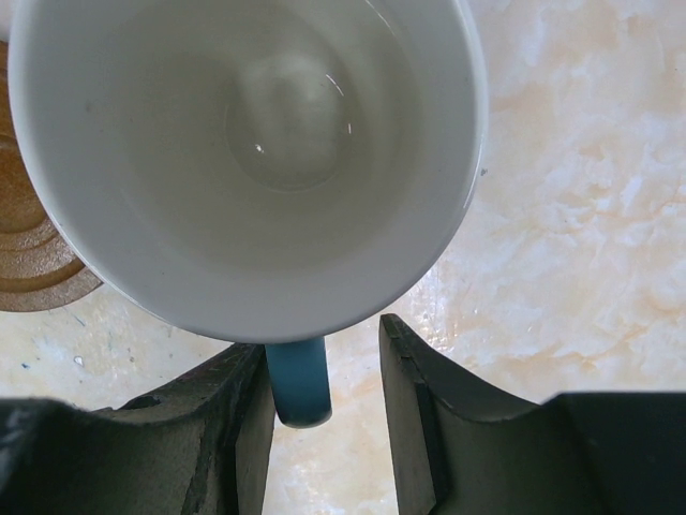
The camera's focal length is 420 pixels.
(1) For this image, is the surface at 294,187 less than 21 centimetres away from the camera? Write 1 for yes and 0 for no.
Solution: 1
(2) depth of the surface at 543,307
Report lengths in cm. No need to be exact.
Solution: 21 centimetres
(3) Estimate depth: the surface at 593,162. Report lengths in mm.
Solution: 190 millimetres
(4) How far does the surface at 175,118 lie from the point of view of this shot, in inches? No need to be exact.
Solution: 4 inches
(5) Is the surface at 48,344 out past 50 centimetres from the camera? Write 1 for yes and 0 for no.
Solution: 0
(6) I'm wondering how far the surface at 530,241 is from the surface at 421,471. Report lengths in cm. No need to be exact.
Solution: 15 centimetres
